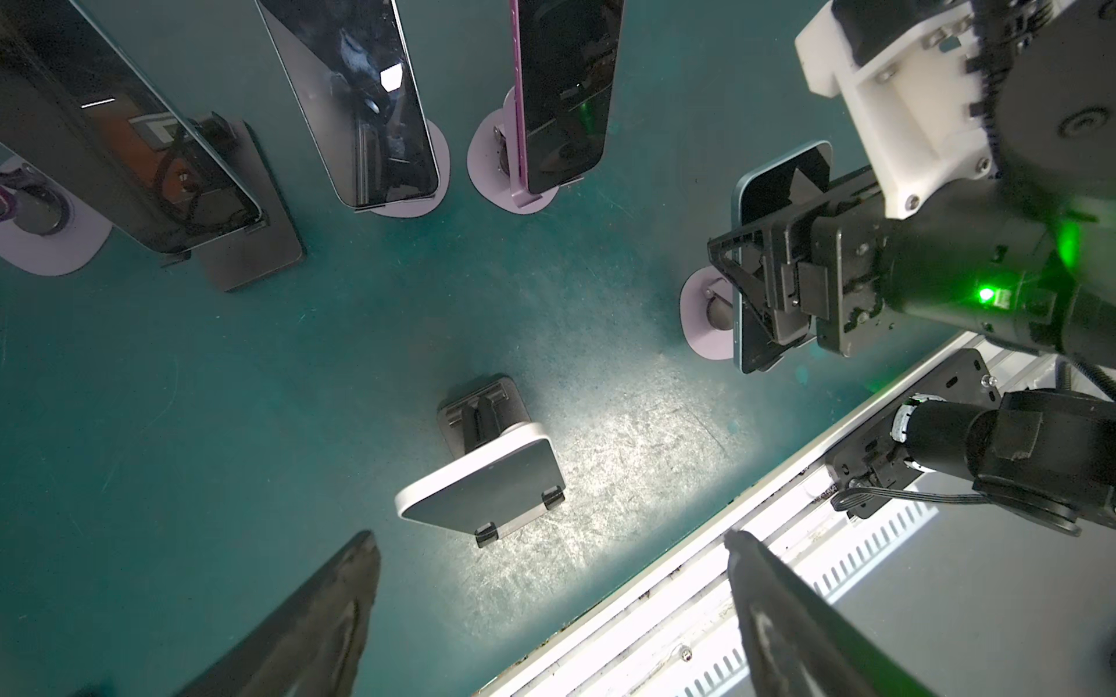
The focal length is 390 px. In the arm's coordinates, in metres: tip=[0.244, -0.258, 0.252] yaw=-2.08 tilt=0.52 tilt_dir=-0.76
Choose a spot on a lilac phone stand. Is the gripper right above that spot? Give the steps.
Lilac phone stand: pixel (490, 187)
Going straight down, the gripper lands at: (521, 461)
Error right in the picture ≈ -0.015 m
Error up in the picture ≈ 0.177 m
Picture right, in the arm's axes = (cos(yaw), sin(yaw)) = (cos(-2.08), sin(-2.08)) = (-0.487, -0.873)
Picture up, in the arm's axes = (-sin(yaw), cos(yaw)) = (0.873, -0.487)
Move = error right × picture right + error up × picture up = -0.015 × (-0.487, -0.873) + 0.177 × (0.873, -0.487) = (0.162, -0.073) m
Target = tip + move = (0.244, -0.258) + (0.162, -0.073) = (0.406, -0.331) m
Length of the move = √(0.162² + (-0.073)²) = 0.178 m
Lined up (within 0.02 m)? 0.178 ≥ 0.02, so no
